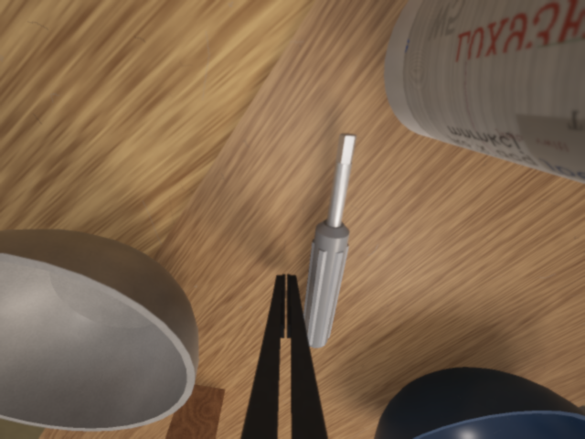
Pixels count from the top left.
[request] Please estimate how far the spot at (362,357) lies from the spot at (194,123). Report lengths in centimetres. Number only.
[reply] 17.3
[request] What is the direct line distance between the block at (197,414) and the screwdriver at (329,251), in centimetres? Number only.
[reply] 15.3
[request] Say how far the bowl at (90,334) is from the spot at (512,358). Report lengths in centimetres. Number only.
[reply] 27.5
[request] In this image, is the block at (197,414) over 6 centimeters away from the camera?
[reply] yes
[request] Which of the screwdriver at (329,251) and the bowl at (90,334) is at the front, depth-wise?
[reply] screwdriver
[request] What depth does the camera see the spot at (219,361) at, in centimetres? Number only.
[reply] 15.8
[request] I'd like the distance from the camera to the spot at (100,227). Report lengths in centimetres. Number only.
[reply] 10.9
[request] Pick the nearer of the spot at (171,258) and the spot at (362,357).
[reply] spot at (171,258)
